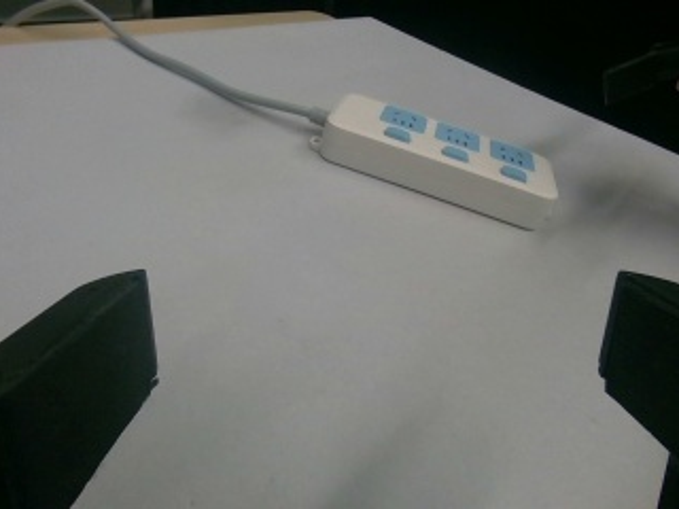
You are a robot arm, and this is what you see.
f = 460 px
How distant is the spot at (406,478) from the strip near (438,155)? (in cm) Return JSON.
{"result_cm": 21.1}
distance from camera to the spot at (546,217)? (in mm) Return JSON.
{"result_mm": 314}
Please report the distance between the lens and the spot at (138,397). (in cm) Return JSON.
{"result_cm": 8.2}
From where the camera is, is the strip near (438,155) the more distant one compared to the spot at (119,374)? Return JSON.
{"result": true}
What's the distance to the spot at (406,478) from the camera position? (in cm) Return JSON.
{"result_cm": 17.2}
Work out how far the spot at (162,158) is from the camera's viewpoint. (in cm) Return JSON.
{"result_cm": 29.1}
